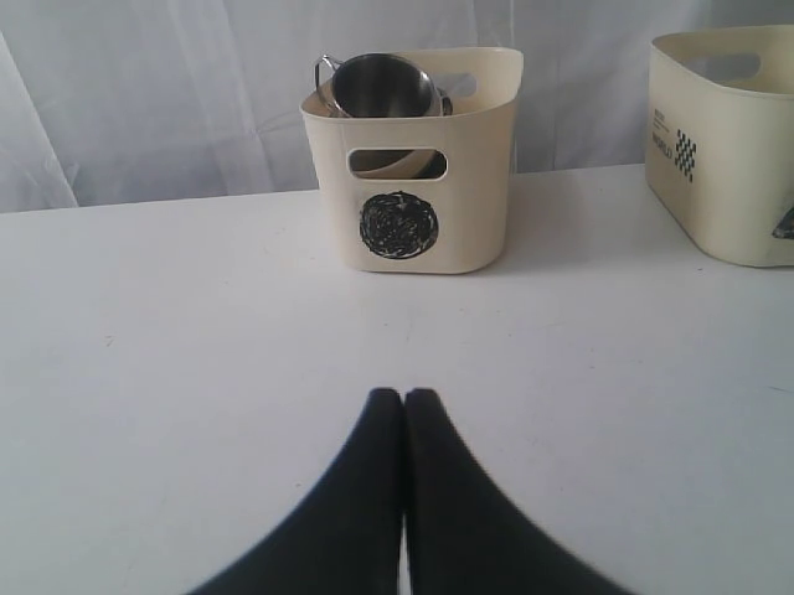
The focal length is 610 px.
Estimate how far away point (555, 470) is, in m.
0.34
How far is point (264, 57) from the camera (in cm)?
72.4
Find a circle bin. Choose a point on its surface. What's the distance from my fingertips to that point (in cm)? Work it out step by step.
Where the fingertips would meet: at (403, 432), depth: about 12.0 cm
Circle bin: at (442, 223), depth: about 49.2 cm
Forward = object depth - fingertip depth = 49.2 - 12.0 = 37.2 cm
Right of the fingertips: about 3.7 cm
Down from the fingertips: about -6.9 cm
Total distance = sqrt(forward^2 + right^2 + down^2) = sqrt(37.2^2 + 3.7^2 + (-6.9)^2) = 38.0 cm
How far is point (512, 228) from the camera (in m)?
0.59
